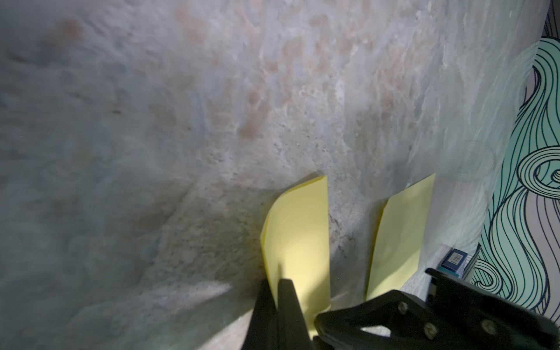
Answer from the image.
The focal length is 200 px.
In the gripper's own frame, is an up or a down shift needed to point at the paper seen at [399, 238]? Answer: down
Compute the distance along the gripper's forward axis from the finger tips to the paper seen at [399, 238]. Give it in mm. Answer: about 81 millimetres
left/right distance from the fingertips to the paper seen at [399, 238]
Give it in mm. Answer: right 118 millimetres
